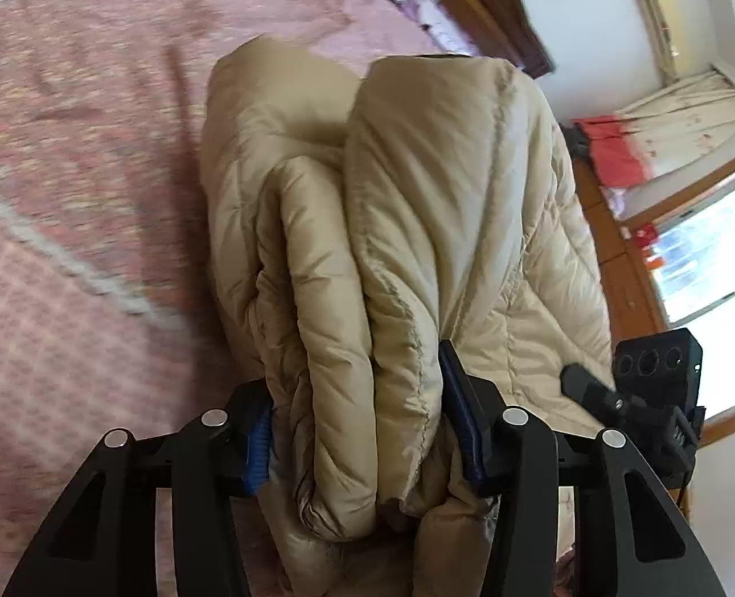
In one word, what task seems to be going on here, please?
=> Folding
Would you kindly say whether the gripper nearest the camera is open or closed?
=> The gripper is partly open, with fabric between its fingers.
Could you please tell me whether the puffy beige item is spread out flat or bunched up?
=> Bunched up and folded
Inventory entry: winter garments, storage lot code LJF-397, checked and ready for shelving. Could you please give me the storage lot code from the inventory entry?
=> LJF-397
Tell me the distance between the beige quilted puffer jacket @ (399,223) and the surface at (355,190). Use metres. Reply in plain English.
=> Somewhere around 0.016 m.
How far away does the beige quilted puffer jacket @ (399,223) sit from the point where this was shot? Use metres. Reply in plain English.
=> Approximately 0.097 m.
